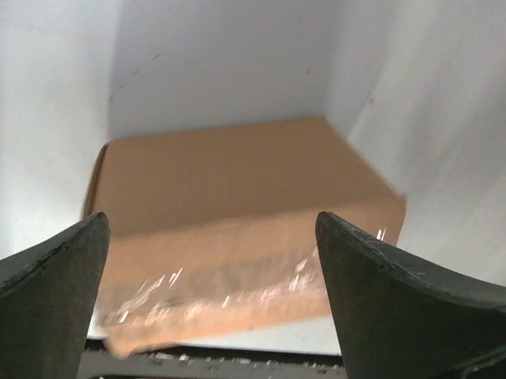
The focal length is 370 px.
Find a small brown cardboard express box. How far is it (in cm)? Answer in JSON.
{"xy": [211, 197], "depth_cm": 21.3}
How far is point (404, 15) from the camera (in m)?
0.28
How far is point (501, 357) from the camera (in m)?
0.06
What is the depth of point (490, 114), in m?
0.33
